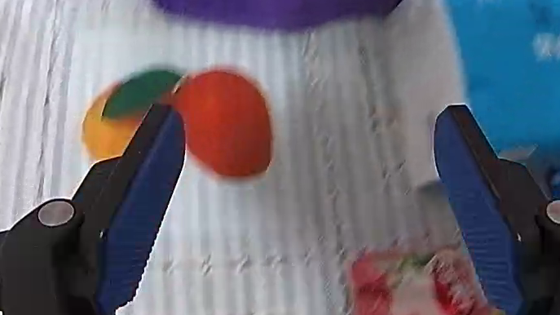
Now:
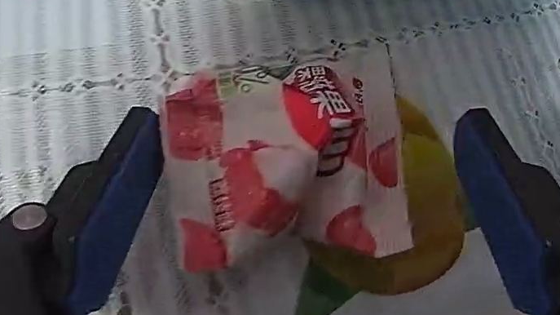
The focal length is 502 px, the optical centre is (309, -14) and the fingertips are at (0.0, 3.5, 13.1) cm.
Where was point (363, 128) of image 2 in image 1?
[478, 305]
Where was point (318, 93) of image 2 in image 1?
[453, 283]
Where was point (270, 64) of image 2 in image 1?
[415, 248]
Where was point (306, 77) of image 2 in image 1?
[442, 268]
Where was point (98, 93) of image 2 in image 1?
[291, 267]
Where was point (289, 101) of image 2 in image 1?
[435, 291]
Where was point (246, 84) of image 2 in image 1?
[408, 279]
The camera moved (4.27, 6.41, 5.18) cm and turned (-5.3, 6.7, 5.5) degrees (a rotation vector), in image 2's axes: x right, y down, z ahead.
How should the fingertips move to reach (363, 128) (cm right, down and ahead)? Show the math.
Same point in image 1: (478, 305)
Lens distortion: too large to triangulate
Estimated depth ≈ 11.8 cm
Right of the camera ≈ 1.3 cm
Down from the camera ≈ 3.5 cm
From the fingertips = (right, down, depth) - fingertips = (1.3, 3.5, 11.8) - (0.0, 3.5, 13.1) = (1.3, 0.0, -1.3) cm
Between the fingers? yes
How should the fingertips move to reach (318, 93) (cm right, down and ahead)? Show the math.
Same point in image 1: (453, 283)
Lens distortion: too large to triangulate
Estimated depth ≈ 11.9 cm
Right of the camera = (x - centre x) * depth / focal length = (318 - 309) * 11.9 / 502 = 0.2 cm
Down from the camera = (y - centre y) * depth / focal length = (93 - (-14)) * 11.9 / 502 = 2.5 cm
From the fingertips = (right, down, depth) - fingertips = (0.2, 2.5, 11.9) - (0.0, 3.5, 13.1) = (0.2, -1.0, -1.2) cm
Between the fingers? maybe
